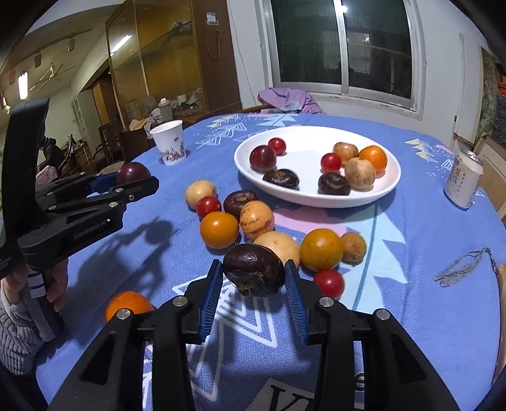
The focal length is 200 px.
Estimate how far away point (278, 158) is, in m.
0.318
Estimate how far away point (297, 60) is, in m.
1.102
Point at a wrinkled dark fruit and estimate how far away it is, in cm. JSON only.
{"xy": [253, 267], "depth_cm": 10.5}
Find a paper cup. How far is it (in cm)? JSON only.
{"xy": [167, 134], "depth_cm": 33.4}
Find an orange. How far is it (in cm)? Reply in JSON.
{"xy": [322, 248], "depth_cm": 14.2}
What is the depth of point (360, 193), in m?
0.224
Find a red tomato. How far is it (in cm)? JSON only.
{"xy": [329, 280], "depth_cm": 13.1}
